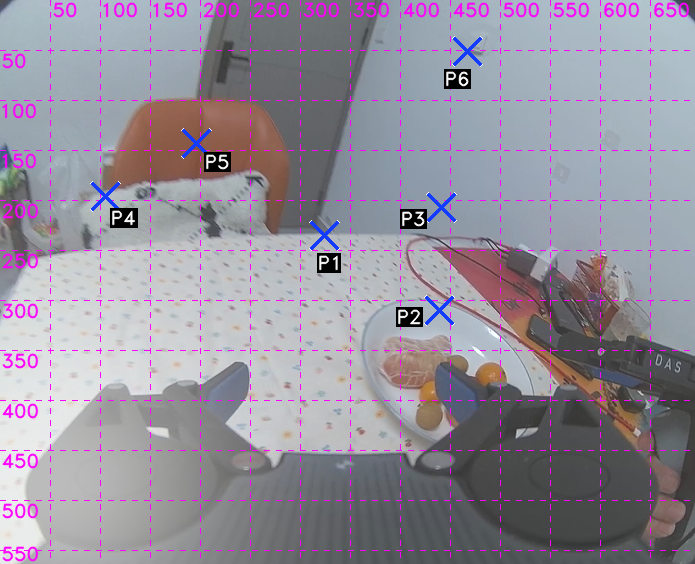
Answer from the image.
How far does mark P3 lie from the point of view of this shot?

Roughly 122.6 centimeters.

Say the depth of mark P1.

The camera is 55.8 centimeters from mark P1.

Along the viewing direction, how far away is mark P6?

95.9 centimeters or so.

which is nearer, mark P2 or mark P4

It's mark P2.

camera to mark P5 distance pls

I'd say 73.7 centimeters.

